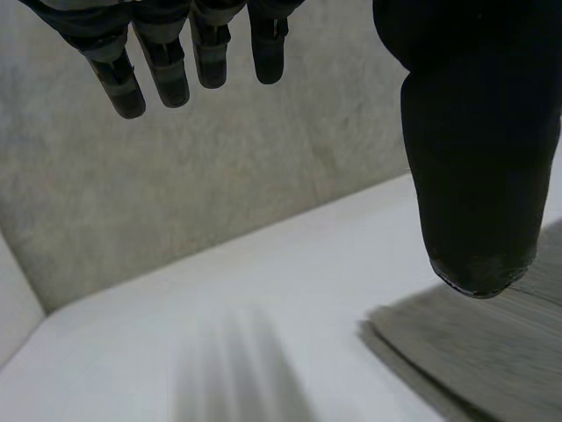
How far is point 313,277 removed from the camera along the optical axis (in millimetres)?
426

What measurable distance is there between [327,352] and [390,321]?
0.061 meters

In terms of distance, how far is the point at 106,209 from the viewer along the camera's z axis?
2.056 ft

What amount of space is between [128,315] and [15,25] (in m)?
0.493

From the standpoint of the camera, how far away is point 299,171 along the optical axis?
70.9cm

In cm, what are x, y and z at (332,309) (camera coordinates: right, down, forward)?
(5.0, 9.5, 34.4)

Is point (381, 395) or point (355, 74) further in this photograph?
point (355, 74)

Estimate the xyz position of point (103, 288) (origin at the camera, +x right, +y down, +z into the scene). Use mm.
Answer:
(-336, 141, 645)

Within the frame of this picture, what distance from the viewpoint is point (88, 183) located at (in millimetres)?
612

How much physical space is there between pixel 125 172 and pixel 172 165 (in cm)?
8.4

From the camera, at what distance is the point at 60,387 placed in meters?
0.368

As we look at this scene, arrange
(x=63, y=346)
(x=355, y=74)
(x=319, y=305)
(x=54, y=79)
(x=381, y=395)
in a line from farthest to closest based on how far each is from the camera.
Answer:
(x=355, y=74) → (x=54, y=79) → (x=63, y=346) → (x=319, y=305) → (x=381, y=395)

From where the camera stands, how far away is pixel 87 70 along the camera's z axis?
581mm

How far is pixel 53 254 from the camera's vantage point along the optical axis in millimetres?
615

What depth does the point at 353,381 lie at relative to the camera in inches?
9.58

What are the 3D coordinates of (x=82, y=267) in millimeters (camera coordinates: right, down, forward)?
(-367, 99, 632)

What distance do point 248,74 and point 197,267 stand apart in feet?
1.218

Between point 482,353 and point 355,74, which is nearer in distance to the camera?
point 482,353

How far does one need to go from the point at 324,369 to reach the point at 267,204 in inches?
18.30

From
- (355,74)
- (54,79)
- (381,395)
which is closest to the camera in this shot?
(381,395)

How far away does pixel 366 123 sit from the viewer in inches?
28.73

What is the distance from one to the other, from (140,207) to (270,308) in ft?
1.236

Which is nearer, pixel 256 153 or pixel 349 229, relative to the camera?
pixel 349 229
